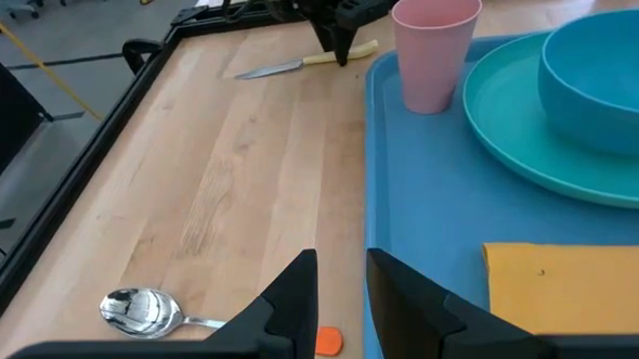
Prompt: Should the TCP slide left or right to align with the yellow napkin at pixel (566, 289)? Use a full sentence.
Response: Compared with the jaws, the yellow napkin is off to the right.

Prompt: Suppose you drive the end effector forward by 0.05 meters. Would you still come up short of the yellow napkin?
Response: Yes.

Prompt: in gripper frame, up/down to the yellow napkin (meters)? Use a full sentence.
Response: From the hand camera's perspective, the yellow napkin is offset from the gripper centerline by 0.093 meters down.

